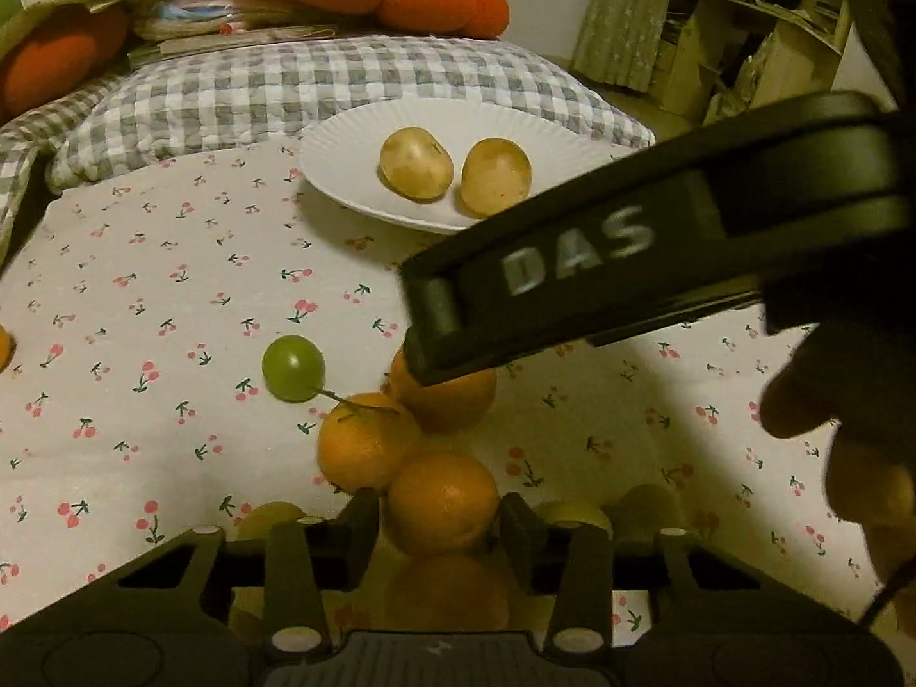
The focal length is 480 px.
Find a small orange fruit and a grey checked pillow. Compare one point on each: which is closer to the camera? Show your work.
Small orange fruit: at (365, 445), depth ~ 15.8 cm
Grey checked pillow: at (237, 96), depth ~ 32.4 cm
Depths: 15.8 < 32.4
Closer to the camera: small orange fruit
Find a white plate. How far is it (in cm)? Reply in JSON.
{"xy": [341, 151], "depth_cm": 28.2}
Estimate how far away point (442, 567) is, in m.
0.130
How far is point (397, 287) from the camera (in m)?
0.249
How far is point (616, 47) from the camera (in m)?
1.658
